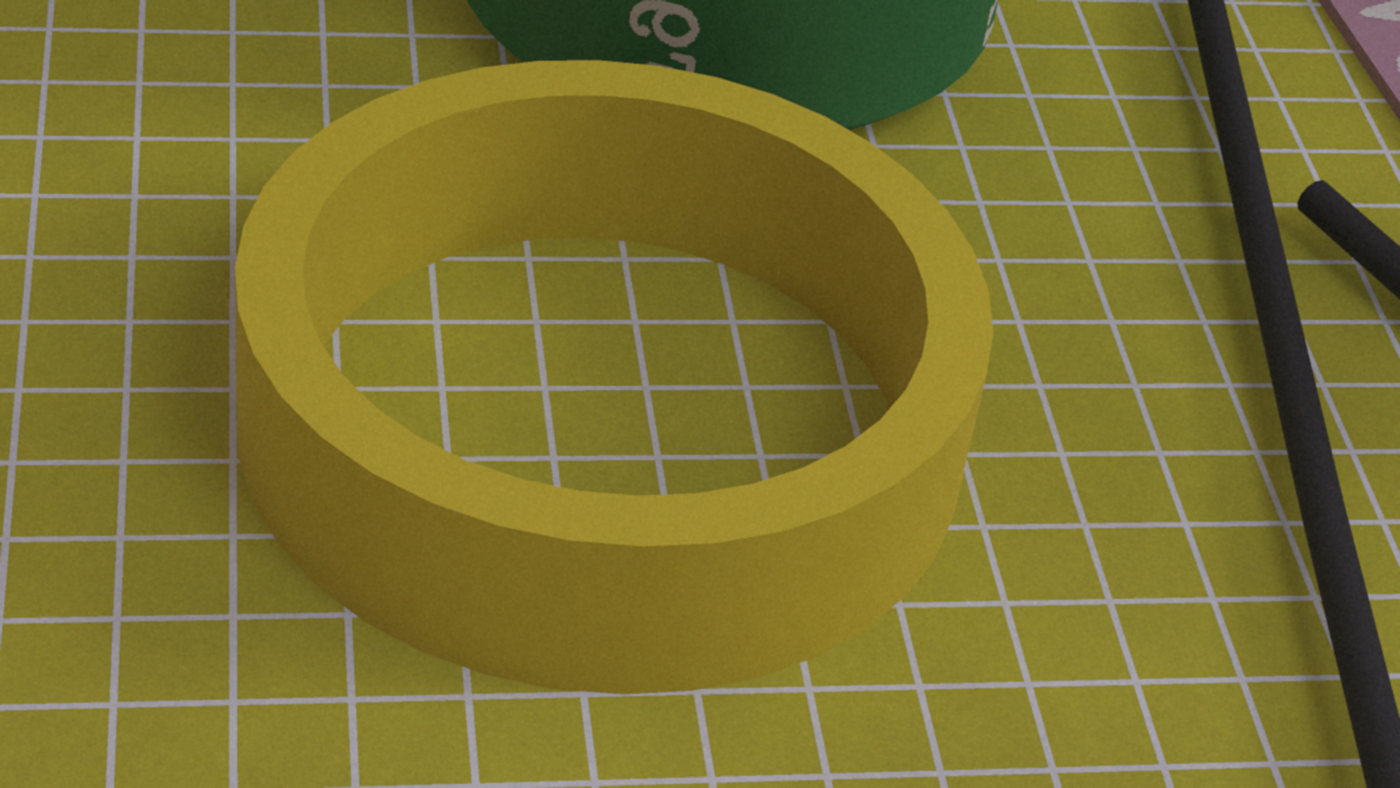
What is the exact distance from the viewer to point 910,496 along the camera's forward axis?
31.7cm

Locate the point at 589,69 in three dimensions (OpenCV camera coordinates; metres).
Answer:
(-0.015, -0.043, 0.366)

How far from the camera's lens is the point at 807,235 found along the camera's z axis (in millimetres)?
365

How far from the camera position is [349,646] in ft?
1.039

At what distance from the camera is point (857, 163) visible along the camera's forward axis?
1.170 ft

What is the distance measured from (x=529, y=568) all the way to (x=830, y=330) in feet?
0.262

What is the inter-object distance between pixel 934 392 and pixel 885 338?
3.3cm

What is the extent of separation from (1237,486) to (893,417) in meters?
0.058

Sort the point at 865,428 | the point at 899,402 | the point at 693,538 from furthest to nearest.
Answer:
the point at 865,428, the point at 899,402, the point at 693,538

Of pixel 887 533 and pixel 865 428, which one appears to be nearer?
pixel 887 533

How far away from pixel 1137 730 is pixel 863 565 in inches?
1.48

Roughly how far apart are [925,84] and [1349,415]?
7.8 centimetres

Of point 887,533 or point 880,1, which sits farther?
point 880,1

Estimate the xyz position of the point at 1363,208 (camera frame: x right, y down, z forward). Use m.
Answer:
(0.097, -0.027, 0.403)

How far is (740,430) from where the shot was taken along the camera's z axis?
0.352m

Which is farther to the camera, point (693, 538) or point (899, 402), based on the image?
point (899, 402)

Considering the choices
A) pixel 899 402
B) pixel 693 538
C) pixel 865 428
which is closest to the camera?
pixel 693 538

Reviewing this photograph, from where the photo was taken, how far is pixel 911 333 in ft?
1.134

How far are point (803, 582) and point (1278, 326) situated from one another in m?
0.091

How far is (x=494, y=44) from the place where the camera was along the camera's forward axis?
0.410 metres

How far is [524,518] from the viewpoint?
0.301 meters

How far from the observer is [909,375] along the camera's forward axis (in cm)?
34.6

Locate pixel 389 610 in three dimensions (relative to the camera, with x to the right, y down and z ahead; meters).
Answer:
(-0.036, 0.025, 0.316)
